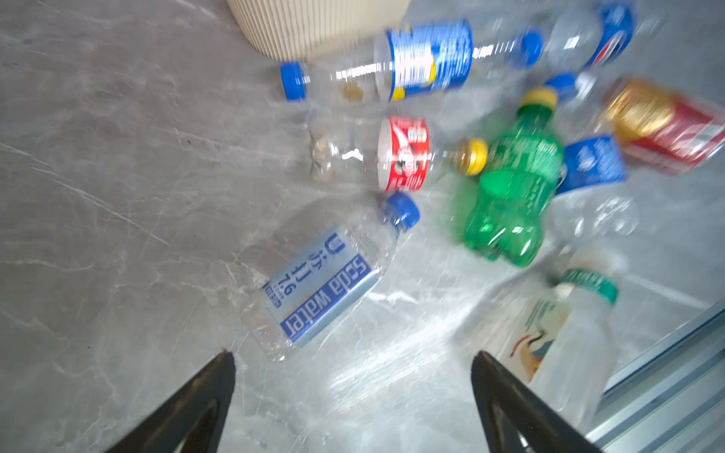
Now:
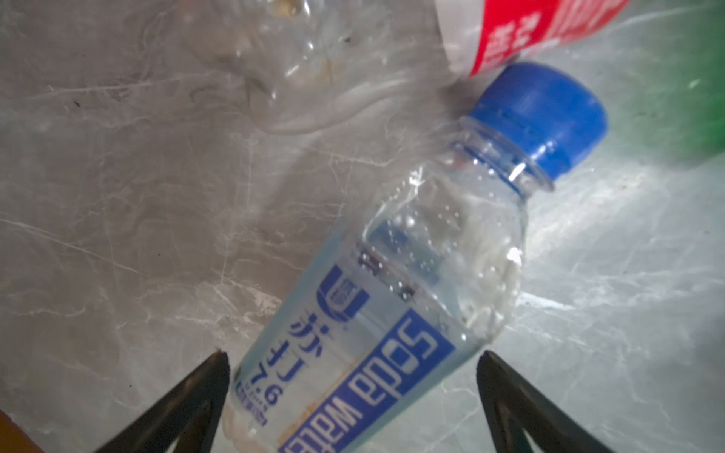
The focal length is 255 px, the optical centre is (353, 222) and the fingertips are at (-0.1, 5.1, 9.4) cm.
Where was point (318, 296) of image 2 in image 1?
[325, 243]
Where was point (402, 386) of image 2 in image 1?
[350, 285]
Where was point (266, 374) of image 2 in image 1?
[289, 278]
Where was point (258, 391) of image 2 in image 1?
[281, 287]
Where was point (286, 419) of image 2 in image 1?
[292, 303]
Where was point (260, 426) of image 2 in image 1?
[276, 308]
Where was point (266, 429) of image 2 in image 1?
[278, 310]
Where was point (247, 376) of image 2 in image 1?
[276, 282]
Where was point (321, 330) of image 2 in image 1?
[323, 257]
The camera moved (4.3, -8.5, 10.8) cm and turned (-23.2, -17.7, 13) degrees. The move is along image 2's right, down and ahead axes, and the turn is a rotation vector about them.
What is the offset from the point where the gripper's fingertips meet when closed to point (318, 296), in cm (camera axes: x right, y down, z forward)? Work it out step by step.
Same point in image 1: (325, 243)
Lens distortion: small
With the camera's turn undone = (325, 243) rotated by (23.2, 17.7, -13) degrees = (399, 133)
Disparity in y = 133 - 296 = -163 px
Pixels from centre = 133 - 222 = -89 px
Depth = (focal length × move down - pixels from centre × move ahead) / disparity = (255 × (-8.5) - (-89) × 10.8) / (-163) = (-2167.5 - (-961.2)) / (-163) = -1206.3 / (-163) = 7.4 cm
Right of the camera ≈ -1.0 cm
Down from the camera ≈ 2.0 cm
Offset = (right, down, depth) - fingertips = (-1.0, 2.0, 7.4) - (-0.1, 5.1, 9.4) = (-0.9, -3.1, -2.0) cm
Between the fingers? no
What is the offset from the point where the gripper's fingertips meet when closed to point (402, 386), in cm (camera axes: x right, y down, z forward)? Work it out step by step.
Same point in image 1: (350, 285)
Lens distortion: small
With the camera's turn undone = (350, 285) rotated by (23.2, 17.7, -13) degrees = (434, 170)
Disparity in y = 170 - 386 = -216 px
Pixels from centre = 170 - 222 = -52 px
Depth = (focal length × move down - pixels from centre × move ahead) / disparity = (255 × (-8.5) - (-52) × 10.8) / (-216) = (-2167.5 - (-561.6)) / (-216) = -1605.9 / (-216) = 7.4 cm
Right of the camera ≈ 1.4 cm
Down from the camera ≈ 4.5 cm
Offset = (right, down, depth) - fingertips = (1.4, 4.5, 7.4) - (-0.1, 5.1, 9.4) = (1.5, -0.6, -2.0) cm
Between the fingers? maybe
